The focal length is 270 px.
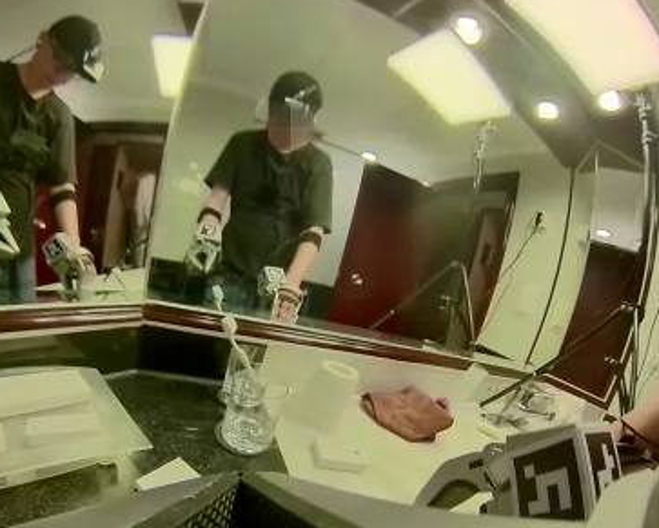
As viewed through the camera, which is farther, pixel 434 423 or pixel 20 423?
pixel 434 423

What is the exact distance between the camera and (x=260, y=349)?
0.470 metres

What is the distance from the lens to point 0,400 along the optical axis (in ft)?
0.403

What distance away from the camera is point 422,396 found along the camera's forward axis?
1.904ft

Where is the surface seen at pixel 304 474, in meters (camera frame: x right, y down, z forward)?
(-0.016, 0.264, 0.285)

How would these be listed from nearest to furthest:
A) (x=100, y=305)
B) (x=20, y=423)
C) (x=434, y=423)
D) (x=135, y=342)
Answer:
(x=20, y=423), (x=100, y=305), (x=135, y=342), (x=434, y=423)

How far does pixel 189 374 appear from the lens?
1.379 ft

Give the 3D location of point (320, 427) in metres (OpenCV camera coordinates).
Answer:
(-0.001, 0.268, 0.409)

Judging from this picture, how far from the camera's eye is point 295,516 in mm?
55

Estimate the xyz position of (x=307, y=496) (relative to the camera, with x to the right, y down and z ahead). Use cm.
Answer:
(-0.2, 7.2, 6.8)

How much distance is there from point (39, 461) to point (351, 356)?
0.543 meters

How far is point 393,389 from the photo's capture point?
619 millimetres

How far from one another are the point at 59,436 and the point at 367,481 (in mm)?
389

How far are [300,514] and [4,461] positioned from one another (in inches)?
10.68

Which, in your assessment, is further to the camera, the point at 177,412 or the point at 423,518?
the point at 177,412

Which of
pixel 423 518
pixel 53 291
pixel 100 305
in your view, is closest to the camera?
pixel 423 518

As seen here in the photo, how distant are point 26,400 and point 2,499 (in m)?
0.115

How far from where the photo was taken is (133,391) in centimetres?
31.8

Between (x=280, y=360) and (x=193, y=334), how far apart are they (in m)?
0.175

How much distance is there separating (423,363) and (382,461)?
0.320 metres

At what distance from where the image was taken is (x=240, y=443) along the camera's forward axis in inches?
11.20

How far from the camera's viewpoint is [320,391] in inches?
16.41

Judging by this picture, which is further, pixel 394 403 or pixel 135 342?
pixel 394 403
